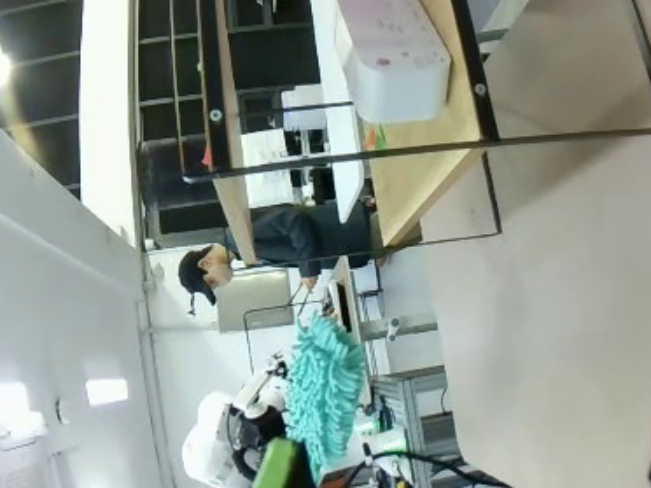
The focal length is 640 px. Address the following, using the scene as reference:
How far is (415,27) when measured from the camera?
0.49 metres

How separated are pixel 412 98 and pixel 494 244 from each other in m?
0.44

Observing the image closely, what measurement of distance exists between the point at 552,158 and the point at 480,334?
0.40 m

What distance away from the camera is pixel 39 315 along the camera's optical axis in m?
3.43

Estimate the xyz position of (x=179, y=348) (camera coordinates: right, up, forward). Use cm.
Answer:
(-124.6, -87.3, 525.7)

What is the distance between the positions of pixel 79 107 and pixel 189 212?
1.32m

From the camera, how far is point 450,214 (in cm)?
105.1

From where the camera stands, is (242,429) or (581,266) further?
(242,429)

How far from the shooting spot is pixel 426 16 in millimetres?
499

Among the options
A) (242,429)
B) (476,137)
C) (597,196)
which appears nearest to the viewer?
(476,137)

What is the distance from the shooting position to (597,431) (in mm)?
599

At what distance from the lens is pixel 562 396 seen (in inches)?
26.54

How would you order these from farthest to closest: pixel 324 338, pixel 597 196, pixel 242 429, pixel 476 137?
pixel 242 429
pixel 324 338
pixel 597 196
pixel 476 137

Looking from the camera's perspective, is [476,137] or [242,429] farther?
[242,429]

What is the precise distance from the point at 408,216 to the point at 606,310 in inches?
8.46

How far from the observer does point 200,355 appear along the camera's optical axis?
5270 mm

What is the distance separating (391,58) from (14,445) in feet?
10.09

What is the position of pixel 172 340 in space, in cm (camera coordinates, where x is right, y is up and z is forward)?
(-130.6, -80.1, 526.3)

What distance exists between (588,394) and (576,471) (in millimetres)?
107

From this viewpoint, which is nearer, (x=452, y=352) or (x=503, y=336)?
(x=503, y=336)

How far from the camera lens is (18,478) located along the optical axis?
2.77m

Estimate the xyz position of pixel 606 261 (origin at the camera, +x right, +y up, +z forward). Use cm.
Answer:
(26.2, -1.5, 55.7)

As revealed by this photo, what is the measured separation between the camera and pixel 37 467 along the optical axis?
3004mm
